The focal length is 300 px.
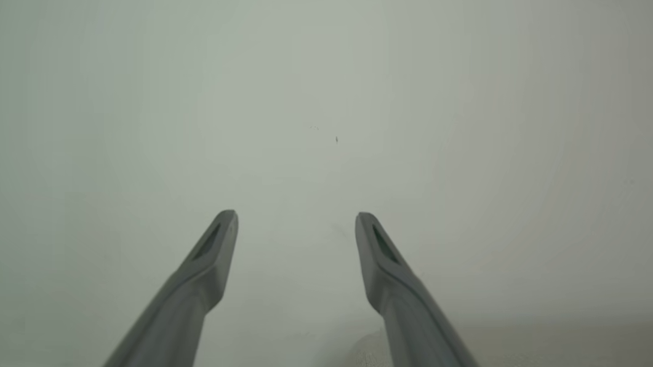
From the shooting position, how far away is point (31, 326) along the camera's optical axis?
1.704 feet

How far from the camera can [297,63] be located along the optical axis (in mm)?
467

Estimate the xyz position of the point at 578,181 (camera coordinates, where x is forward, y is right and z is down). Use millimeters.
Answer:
(526, 422, -3)

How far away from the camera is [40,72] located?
1.443 feet

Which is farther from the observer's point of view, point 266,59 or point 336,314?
point 336,314

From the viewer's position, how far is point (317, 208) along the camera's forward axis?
0.513 meters

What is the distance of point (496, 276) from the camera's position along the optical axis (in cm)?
56.1

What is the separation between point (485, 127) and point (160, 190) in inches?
21.50

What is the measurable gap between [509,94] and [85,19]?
66.6 centimetres

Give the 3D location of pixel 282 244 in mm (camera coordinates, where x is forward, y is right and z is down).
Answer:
(522, -79, 109)

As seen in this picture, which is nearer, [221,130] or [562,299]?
[221,130]

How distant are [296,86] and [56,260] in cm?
54.2

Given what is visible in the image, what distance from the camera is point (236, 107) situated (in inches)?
18.61

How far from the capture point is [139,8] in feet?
1.429

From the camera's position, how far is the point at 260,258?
1.722ft

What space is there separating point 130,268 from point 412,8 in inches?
25.19

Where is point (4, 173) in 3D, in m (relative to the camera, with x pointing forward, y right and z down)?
(0.463, -0.568, -0.021)

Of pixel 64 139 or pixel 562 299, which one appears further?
pixel 562 299

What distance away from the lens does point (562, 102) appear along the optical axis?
0.496 metres

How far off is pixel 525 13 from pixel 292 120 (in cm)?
37.8

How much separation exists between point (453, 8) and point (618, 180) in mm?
404
